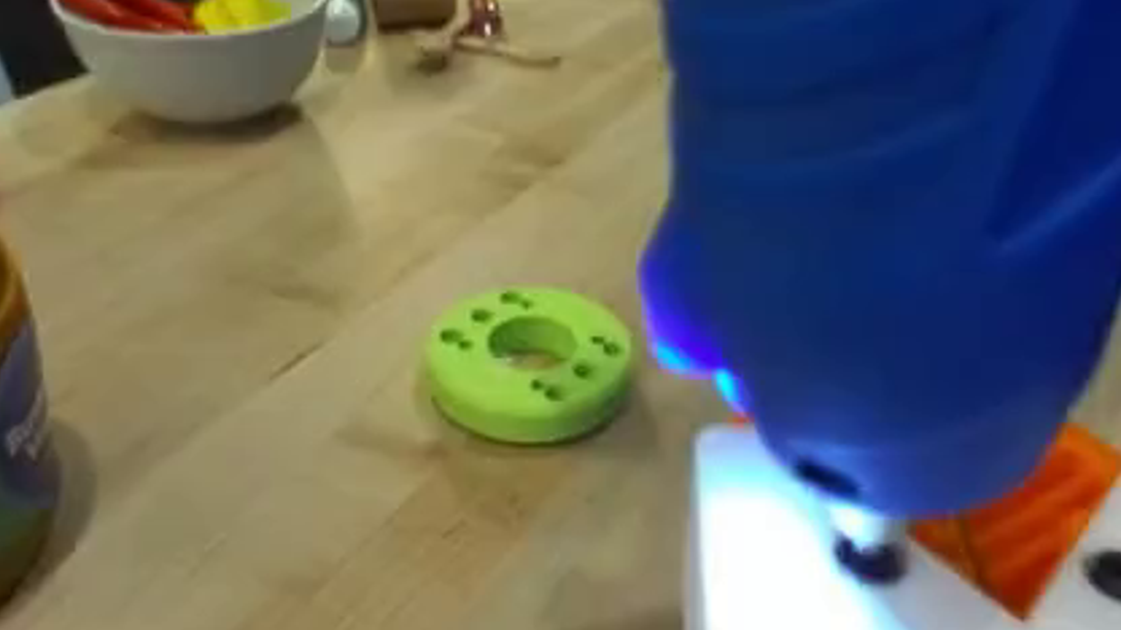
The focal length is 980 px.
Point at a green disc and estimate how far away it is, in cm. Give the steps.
Location: (529, 348)
Edges: (427, 366), (631, 366)
Span in pixels = 631 - 427 = 204 px
True span ≈ 8.5 cm
Depth = focal length * true span / span in pixels = 980 * 8.5 / 204 = 40.8 cm
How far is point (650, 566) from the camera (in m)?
0.355
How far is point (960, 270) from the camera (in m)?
0.095
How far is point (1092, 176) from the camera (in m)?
0.092
